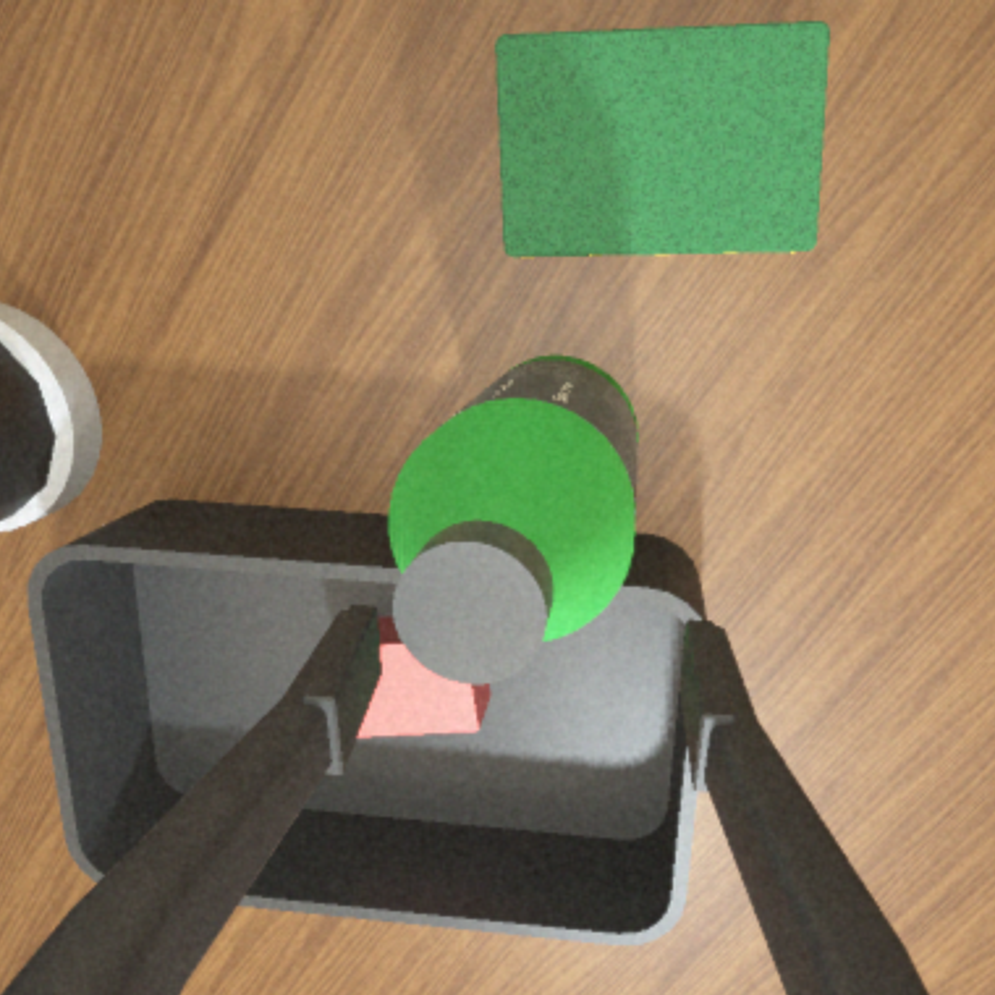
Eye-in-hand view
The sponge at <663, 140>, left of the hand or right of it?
Right
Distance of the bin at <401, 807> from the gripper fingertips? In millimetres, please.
238 mm
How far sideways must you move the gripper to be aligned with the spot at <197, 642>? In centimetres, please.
Left: 15.7 cm
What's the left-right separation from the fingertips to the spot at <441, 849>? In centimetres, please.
Left: 5.2 cm
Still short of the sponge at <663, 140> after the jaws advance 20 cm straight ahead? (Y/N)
N
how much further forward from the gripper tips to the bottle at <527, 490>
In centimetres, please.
2.6 cm
